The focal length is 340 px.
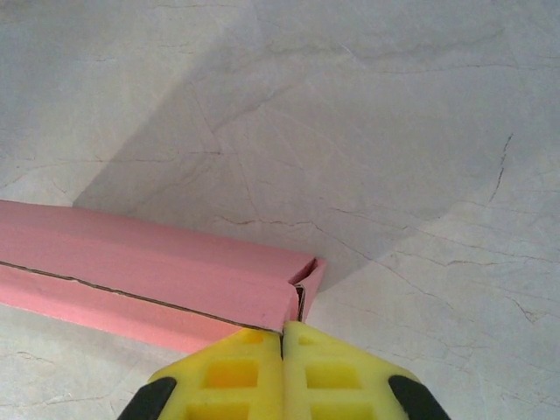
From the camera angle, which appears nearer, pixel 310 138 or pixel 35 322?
pixel 310 138

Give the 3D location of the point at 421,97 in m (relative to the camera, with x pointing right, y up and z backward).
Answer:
(0.096, 0.075, -0.225)

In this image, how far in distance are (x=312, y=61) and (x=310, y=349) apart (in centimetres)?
21.4

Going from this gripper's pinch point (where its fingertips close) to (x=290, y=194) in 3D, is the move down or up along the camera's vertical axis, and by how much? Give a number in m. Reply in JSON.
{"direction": "up", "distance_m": 0.046}

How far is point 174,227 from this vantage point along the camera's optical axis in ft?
0.81

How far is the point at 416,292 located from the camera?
21.9 centimetres

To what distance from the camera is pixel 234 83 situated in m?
0.25

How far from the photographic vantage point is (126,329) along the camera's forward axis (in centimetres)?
10.7

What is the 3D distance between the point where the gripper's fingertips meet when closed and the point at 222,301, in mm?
20

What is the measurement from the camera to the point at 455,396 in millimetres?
212

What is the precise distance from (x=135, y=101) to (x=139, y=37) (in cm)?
5.2

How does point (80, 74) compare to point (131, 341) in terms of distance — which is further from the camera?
point (80, 74)

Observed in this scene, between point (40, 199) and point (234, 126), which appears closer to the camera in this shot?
point (234, 126)

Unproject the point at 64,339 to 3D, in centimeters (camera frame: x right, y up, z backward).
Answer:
(-16.3, -9.9, -26.2)

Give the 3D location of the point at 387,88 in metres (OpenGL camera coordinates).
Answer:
(0.075, 0.082, -0.230)

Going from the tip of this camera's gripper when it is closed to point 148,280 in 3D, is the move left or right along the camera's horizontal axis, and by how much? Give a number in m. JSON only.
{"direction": "left", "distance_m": 0.042}

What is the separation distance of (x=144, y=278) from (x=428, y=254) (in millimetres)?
177

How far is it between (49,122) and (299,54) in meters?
0.21

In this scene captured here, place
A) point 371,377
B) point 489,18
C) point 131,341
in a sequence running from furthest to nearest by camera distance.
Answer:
point 131,341 > point 489,18 > point 371,377

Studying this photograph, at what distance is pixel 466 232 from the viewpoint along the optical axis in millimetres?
216

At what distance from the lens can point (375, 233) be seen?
0.23 m

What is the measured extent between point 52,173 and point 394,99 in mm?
265

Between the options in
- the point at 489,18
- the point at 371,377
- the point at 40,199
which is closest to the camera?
the point at 371,377

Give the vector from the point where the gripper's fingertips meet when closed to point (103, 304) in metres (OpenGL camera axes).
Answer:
(-0.055, 0.006, -0.013)

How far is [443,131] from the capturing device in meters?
0.22

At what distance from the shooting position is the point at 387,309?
22.2 cm
